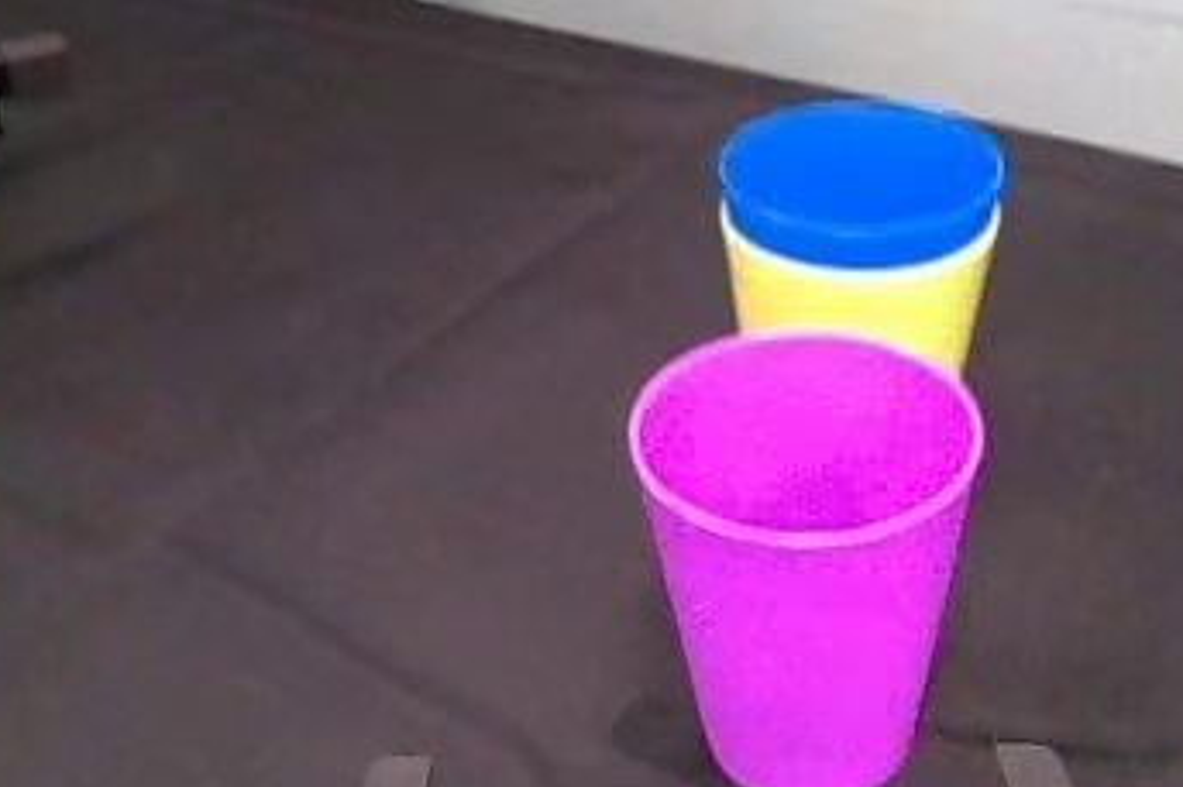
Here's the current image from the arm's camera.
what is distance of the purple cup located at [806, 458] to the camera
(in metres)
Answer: Roughly 0.285 m.
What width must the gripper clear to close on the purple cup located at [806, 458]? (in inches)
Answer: The purple cup located at [806, 458]: about 2.1 in.
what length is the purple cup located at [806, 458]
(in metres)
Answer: It's 0.089 m long.
